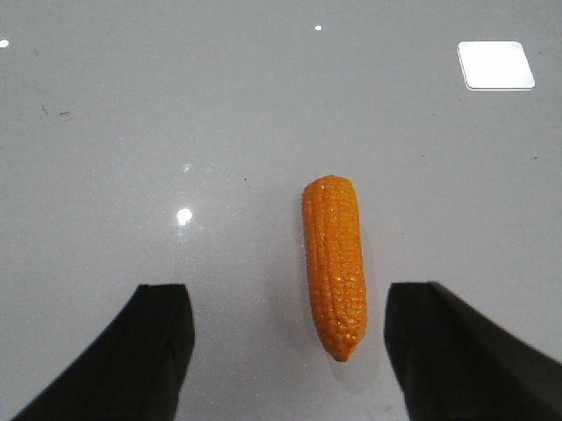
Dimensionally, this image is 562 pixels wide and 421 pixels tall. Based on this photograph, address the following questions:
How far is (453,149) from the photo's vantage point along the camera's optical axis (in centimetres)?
39.6

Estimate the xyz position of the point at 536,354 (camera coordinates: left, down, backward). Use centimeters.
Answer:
(-4.6, 2.8, -7.9)

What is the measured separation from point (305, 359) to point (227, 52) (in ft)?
1.088

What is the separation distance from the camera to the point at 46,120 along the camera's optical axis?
42.9 cm

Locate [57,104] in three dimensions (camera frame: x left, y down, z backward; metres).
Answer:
(0.222, -0.096, -0.440)

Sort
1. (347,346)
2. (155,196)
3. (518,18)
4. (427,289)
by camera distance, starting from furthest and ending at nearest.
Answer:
(518,18) > (155,196) > (347,346) > (427,289)

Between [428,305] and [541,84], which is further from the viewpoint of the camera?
[541,84]

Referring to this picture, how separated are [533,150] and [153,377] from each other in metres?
0.409

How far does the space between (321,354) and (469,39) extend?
37.6 cm

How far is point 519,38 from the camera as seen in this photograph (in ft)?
1.556

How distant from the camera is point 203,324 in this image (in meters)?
0.319

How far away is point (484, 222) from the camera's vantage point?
0.356m

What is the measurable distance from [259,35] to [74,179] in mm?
252

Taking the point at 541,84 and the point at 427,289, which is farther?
the point at 541,84

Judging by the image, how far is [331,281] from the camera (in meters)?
0.292

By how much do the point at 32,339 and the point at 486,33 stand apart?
523mm

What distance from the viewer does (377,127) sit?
413 mm

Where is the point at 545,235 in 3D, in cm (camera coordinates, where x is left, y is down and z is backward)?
(-21.4, 2.8, -34.8)

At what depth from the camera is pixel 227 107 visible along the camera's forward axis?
1.419ft

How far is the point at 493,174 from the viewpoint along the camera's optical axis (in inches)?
14.97

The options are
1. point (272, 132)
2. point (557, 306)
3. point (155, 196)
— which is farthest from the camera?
point (272, 132)

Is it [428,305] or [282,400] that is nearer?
[428,305]

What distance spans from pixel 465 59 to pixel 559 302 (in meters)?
0.263
